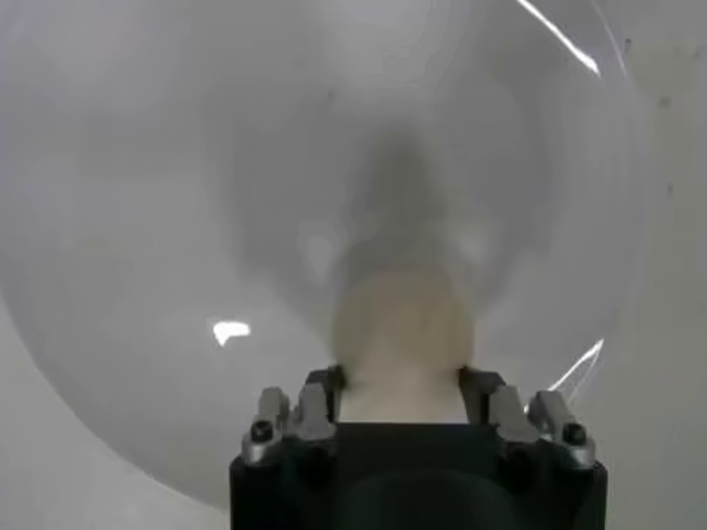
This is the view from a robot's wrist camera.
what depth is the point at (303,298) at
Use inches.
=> Maybe 9.8 inches.
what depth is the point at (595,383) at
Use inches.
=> Maybe 10.6 inches.
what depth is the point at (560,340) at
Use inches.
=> Maybe 10.4 inches.
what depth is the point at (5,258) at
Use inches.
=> Maybe 9.3 inches.
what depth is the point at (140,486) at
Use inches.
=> Maybe 10.0 inches.
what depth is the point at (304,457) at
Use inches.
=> Maybe 5.6 inches.
